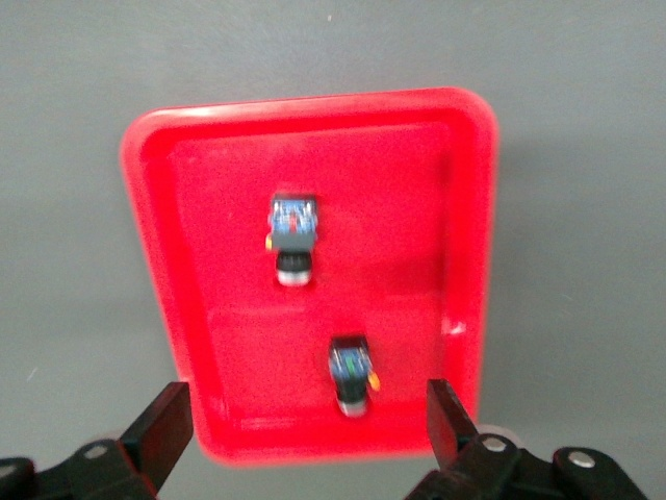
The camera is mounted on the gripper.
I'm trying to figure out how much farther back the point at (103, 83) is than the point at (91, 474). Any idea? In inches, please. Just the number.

7.2

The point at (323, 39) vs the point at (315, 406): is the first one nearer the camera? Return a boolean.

True

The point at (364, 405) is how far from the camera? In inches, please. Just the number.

14.3

